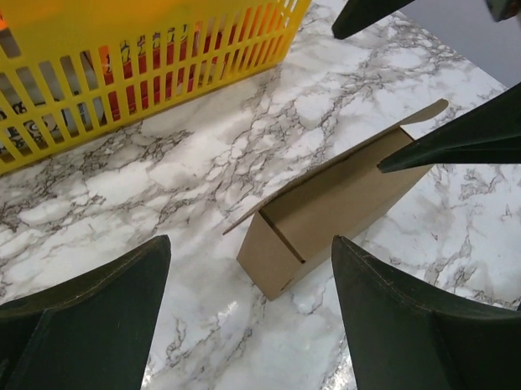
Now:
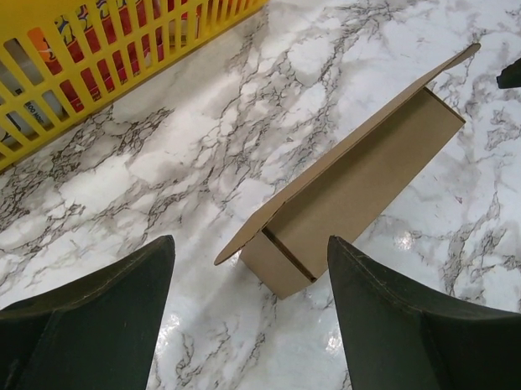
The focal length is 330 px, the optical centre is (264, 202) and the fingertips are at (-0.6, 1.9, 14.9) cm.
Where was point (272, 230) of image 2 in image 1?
[271, 219]
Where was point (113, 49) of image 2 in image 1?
[155, 74]
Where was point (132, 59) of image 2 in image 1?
[168, 86]
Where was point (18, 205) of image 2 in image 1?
[48, 190]
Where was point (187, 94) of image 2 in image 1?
[206, 122]
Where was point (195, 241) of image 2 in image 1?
[198, 240]
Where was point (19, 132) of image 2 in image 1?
[65, 128]
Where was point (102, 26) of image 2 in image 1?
[152, 54]
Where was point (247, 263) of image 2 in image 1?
[243, 265]
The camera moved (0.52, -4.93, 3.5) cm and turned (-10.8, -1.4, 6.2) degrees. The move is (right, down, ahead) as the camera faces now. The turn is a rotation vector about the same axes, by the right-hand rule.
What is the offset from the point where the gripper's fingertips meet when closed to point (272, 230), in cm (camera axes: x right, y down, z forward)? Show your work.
Match in image 1: (271, 219)
Lens distortion: small
With the camera's turn undone = (271, 219) rotated by (10.8, 1.4, -6.2) degrees = (278, 155)
Shift in y = 155 - 230 = -75 px
Pixels from centre = 155 - 202 = -47 px
Depth = (focal length * move down - pixels from centre * move ahead) / shift = (330 * (-4.93) - (-47) * 3.5) / (-75) = (-1626.9 - (-164.5)) / (-75) = -1462.4 / (-75) = 19.5 cm
Right of the camera = (x - centre x) * depth / focal length = (272 - 264) * 19.5 / 330 = 0.5 cm
Down from the camera = (y - centre y) * depth / focal length = (230 - 202) * 19.5 / 330 = 1.7 cm
Offset = (right, down, depth) - fingertips = (0.5, 1.7, 19.5) - (-0.6, 1.9, 14.9) = (1.1, -0.2, 4.6) cm
Between the fingers? no
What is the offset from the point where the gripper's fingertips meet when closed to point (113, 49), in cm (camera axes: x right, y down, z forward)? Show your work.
Match in image 1: (155, 74)
Lens distortion: small
With the camera's turn undone = (155, 74) rotated by (10.8, 1.4, -6.2) degrees = (136, 11)
Shift in y = 11 - 49 = -38 px
Pixels from centre = 11 - 202 = -191 px
Depth = (focal length * move down - pixels from centre * move ahead) / shift = (330 * (-4.93) - (-191) * 3.5) / (-38) = (-1626.9 - (-668.5)) / (-38) = -958.4 / (-38) = 25.2 cm
Right of the camera ≈ -11.7 cm
Down from the camera ≈ -11.9 cm
Offset = (right, down, depth) - fingertips = (-11.7, -11.9, 25.2) - (-0.6, 1.9, 14.9) = (-11.1, -13.8, 10.3) cm
Between the fingers? no
